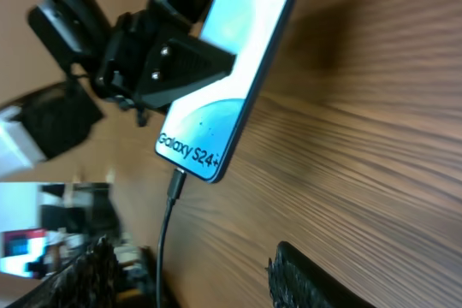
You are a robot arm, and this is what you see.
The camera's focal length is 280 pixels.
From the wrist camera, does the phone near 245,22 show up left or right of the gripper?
right
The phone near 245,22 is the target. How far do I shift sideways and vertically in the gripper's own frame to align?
1.2 inches to the right and 2.9 inches up
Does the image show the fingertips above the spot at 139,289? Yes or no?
yes
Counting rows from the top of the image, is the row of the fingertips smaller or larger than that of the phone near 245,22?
larger
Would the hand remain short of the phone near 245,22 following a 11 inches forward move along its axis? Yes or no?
no
